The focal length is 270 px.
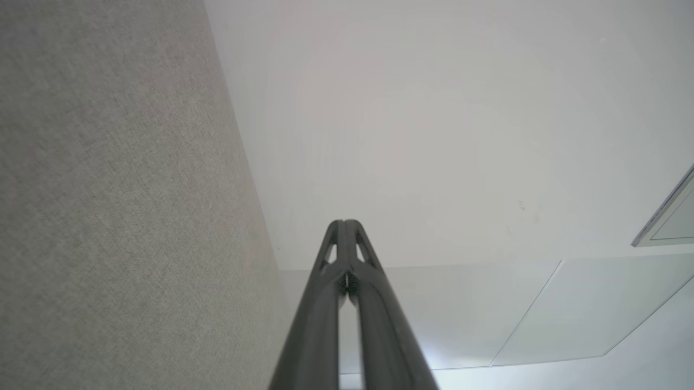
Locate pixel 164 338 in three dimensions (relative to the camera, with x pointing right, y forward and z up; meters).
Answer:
(-0.145, 0.210, -0.122)

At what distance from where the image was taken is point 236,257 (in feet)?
1.161

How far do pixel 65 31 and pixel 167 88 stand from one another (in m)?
0.088

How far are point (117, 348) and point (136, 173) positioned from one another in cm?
11.7

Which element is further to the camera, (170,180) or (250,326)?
(250,326)

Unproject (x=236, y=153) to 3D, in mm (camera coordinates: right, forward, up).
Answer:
(-153, 377, 47)

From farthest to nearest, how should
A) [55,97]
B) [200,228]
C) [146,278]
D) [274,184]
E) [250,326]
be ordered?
[274,184], [250,326], [200,228], [146,278], [55,97]

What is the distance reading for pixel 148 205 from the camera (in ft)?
0.648

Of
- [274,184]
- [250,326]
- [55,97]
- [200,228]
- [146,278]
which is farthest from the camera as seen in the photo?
[274,184]

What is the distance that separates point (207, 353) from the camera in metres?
0.270

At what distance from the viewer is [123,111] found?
0.588 feet

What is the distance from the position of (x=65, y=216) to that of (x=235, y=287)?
9.41 inches

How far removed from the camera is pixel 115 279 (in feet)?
0.546

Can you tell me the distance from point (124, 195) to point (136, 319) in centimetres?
8.8

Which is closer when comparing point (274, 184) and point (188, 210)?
point (188, 210)

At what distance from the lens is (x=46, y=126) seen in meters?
0.129

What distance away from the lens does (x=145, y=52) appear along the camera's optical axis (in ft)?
0.664

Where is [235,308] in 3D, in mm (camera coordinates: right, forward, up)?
(-141, 341, -157)

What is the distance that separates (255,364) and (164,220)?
0.319m

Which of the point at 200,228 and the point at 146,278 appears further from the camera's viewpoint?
the point at 200,228

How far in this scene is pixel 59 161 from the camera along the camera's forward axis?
0.444 feet

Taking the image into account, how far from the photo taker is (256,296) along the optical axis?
0.432 metres
